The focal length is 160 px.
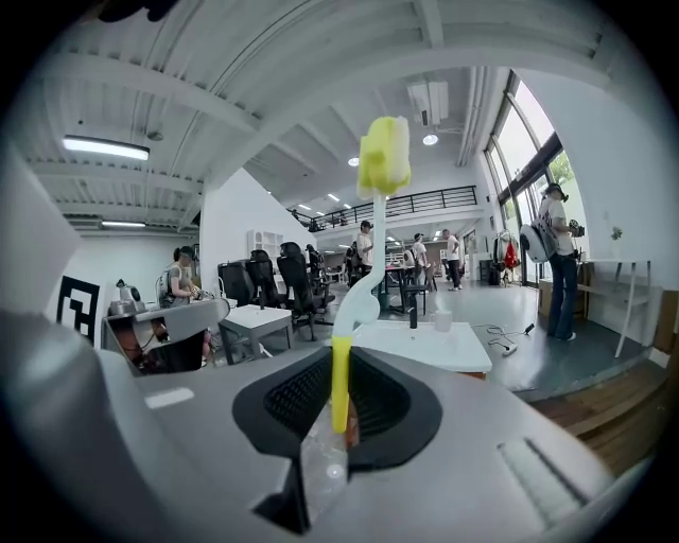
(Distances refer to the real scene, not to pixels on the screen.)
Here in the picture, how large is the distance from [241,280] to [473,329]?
3.13 meters

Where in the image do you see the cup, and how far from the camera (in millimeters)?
(442,319), 682 millimeters

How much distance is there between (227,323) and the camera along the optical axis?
1132 millimetres

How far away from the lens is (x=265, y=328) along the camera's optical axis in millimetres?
1060

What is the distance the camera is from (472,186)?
455.4 centimetres

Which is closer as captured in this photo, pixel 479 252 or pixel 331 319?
pixel 331 319

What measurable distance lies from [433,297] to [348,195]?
6.43 metres

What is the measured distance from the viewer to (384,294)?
263.3cm

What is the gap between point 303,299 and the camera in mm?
1724

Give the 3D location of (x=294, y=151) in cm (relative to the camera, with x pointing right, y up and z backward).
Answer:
(-204.7, 500.6, -572.0)

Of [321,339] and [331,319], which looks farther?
[331,319]

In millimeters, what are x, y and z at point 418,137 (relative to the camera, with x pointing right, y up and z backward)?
(2796, 4865, -4566)

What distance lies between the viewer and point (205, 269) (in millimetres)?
2055

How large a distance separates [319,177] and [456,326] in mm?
8522

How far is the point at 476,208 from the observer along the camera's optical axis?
175.84 inches

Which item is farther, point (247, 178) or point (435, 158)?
point (435, 158)

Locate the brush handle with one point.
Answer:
[340, 384]

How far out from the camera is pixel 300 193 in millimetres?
8079

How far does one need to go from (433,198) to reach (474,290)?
12.373ft
